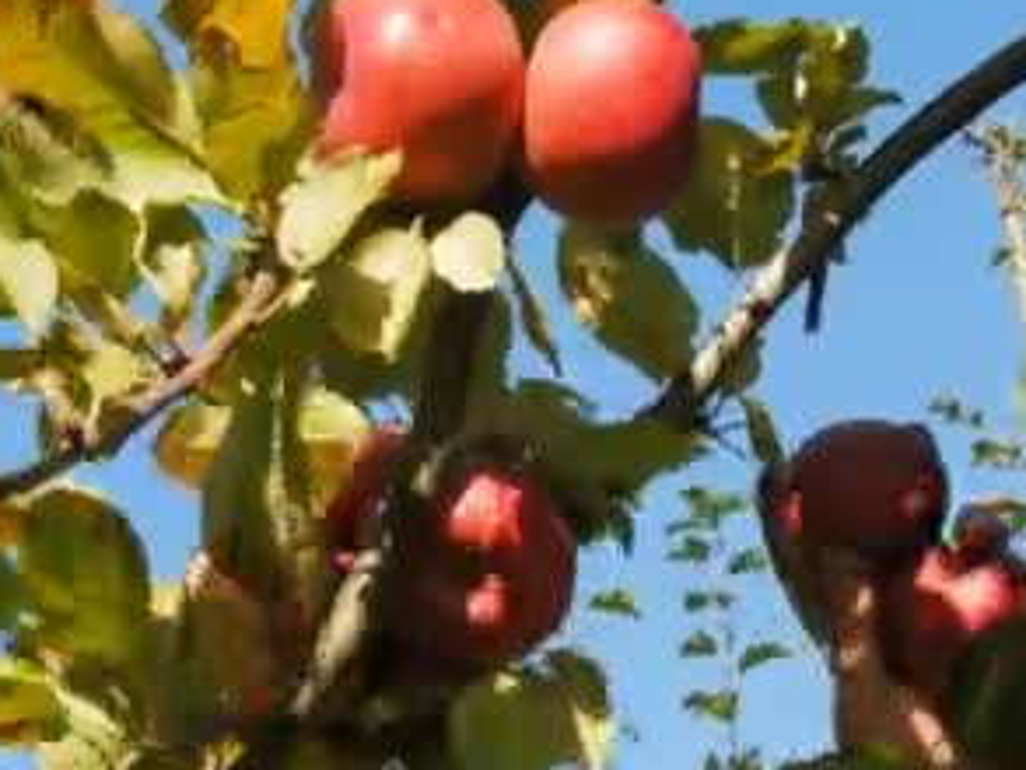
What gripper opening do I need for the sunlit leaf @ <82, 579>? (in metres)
approx. 0.04 m
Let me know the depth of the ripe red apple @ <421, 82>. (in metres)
approx. 1.42 m
